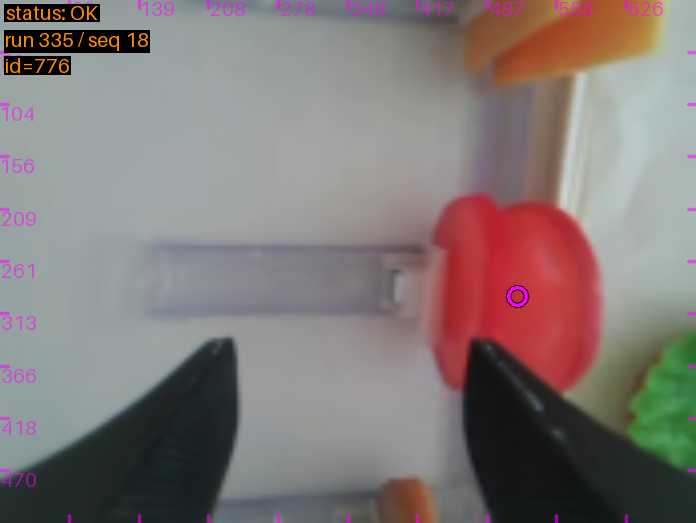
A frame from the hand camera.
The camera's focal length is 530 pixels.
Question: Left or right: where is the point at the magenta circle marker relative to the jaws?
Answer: right

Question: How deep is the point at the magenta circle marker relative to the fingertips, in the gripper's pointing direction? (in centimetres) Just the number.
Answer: 8.0

